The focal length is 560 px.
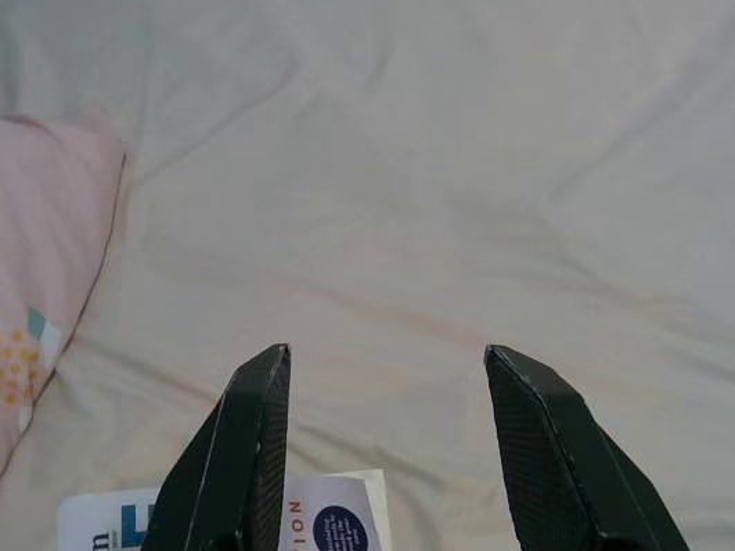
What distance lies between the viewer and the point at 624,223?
49.4 cm

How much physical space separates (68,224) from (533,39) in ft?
1.692

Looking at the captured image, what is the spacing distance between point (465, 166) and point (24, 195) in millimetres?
387

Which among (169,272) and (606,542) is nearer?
(606,542)

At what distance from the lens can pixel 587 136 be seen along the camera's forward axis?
1.808 feet

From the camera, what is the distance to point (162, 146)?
572mm

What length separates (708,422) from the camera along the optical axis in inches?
15.72

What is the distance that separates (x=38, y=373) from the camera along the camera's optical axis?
1.365 ft

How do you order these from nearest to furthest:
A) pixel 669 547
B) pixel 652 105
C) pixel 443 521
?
pixel 669 547 → pixel 443 521 → pixel 652 105

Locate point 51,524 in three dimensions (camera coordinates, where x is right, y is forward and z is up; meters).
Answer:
(-0.218, 0.373, -0.172)

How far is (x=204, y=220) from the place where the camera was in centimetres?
51.7

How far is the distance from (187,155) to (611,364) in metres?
0.433

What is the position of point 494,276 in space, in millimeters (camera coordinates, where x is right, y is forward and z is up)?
(106, 473, -1)

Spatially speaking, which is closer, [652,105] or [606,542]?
[606,542]

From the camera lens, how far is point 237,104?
1.966 ft

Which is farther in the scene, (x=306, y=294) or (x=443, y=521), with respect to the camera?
(x=306, y=294)

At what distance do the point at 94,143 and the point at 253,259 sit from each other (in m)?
0.199

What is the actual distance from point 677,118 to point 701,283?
19.1 centimetres

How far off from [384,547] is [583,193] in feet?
1.135

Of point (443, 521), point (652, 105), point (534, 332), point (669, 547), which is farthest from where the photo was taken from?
point (652, 105)

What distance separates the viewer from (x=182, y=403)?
0.421 metres

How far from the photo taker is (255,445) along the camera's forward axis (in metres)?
0.077

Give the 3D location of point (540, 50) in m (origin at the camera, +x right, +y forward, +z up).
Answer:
(0.187, 0.622, 0.244)
